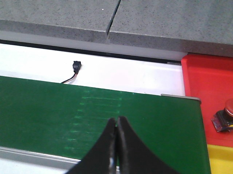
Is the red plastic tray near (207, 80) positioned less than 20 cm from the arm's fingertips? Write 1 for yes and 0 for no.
0

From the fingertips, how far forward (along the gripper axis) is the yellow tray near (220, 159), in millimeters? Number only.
176

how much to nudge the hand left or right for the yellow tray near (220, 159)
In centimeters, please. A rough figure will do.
20 right

